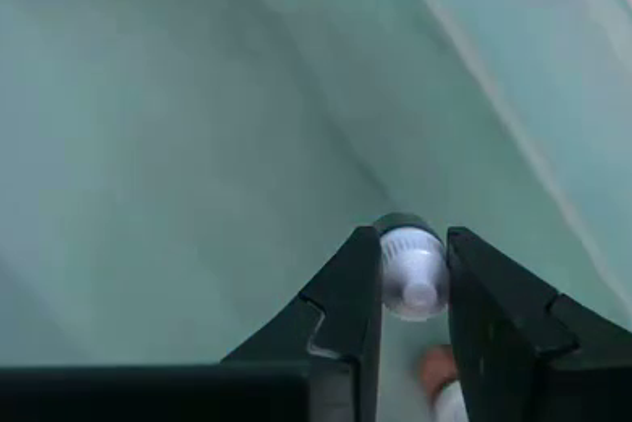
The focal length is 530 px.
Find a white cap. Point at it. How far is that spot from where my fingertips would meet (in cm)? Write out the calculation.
Where the fingertips would meet: at (426, 259), depth ≈ 10.9 cm
White cap: at (416, 282), depth ≈ 9.5 cm
Ahead = object depth - fingertip depth = 9.5 - 10.9 = -1.4 cm
Right of the fingertips ≈ -0.3 cm
Down from the fingertips ≈ 0.2 cm
Distance = √(ahead² + right² + down²) = √((-1.4)² + (-0.3)² + 0.2²) = 1.4 cm
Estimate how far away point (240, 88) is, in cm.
14.9
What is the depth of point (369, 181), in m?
0.154
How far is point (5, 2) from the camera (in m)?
0.140
